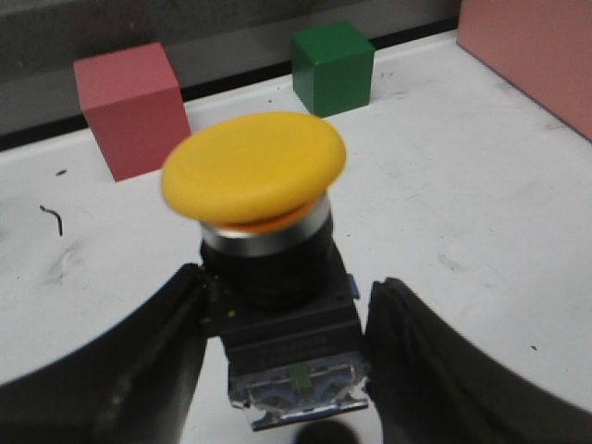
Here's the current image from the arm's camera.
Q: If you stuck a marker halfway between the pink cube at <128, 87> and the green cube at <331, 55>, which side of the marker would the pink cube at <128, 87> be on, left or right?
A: left
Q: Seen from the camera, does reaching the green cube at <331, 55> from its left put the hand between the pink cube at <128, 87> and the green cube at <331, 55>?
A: yes
